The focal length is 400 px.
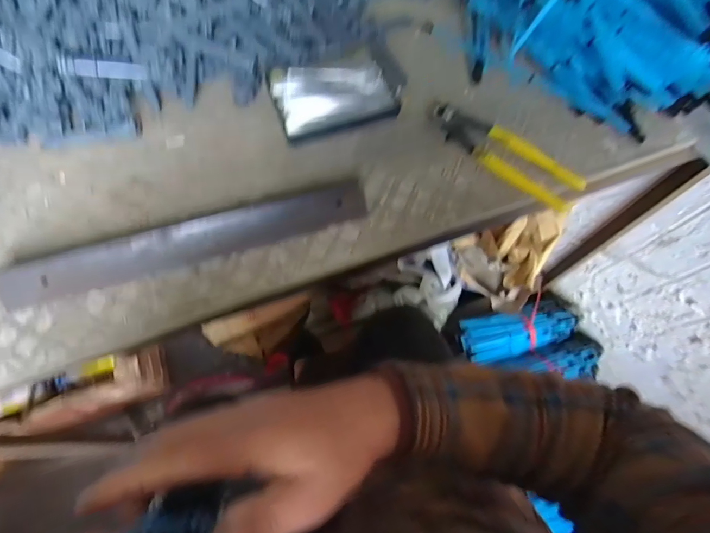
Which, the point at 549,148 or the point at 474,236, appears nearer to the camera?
the point at 549,148

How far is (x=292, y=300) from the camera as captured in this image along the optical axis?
100.9cm

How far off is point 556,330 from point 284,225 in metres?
0.817

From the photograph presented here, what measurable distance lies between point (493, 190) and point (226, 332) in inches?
33.00

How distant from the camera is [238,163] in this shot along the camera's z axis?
405mm

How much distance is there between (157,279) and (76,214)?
111mm

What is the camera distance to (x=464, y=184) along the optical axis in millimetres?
403

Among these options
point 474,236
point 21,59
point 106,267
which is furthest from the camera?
point 474,236

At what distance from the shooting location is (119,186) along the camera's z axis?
0.391 m

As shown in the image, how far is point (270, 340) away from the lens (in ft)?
3.434

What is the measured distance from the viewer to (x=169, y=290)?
13.67 inches

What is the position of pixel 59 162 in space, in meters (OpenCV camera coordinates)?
(-0.294, -0.104, 0.395)

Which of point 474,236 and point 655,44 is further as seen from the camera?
point 474,236

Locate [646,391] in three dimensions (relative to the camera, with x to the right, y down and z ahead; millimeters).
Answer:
(627, 269, 859)

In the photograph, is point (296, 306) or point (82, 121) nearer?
point (82, 121)

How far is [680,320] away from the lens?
2.332ft

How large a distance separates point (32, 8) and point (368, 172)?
0.363 m

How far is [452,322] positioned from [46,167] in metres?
0.823

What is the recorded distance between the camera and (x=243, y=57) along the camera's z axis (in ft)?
1.380

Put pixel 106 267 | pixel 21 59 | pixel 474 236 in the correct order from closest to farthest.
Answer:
pixel 106 267, pixel 21 59, pixel 474 236

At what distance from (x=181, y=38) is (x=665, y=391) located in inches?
40.39

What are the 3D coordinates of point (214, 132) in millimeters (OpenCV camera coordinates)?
(-147, -140, 417)

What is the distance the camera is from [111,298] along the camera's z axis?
0.342 metres
